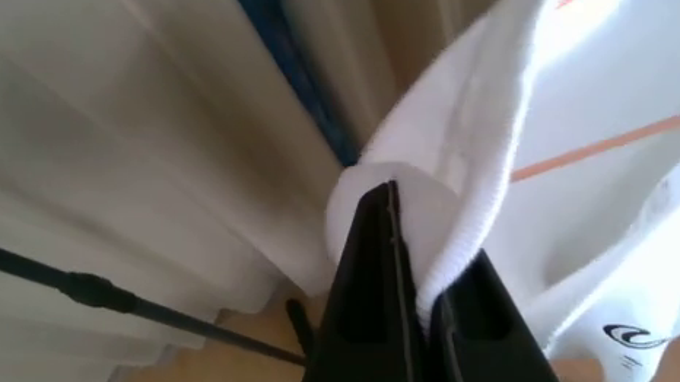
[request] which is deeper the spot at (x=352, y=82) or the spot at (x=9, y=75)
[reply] The spot at (x=352, y=82)
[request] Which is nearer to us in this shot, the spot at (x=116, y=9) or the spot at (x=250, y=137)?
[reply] The spot at (x=116, y=9)
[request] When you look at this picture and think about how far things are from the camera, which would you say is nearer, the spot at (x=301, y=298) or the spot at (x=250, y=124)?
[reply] The spot at (x=250, y=124)
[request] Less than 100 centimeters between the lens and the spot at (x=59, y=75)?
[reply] Yes
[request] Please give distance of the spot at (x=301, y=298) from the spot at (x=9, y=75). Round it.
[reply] 94 centimeters
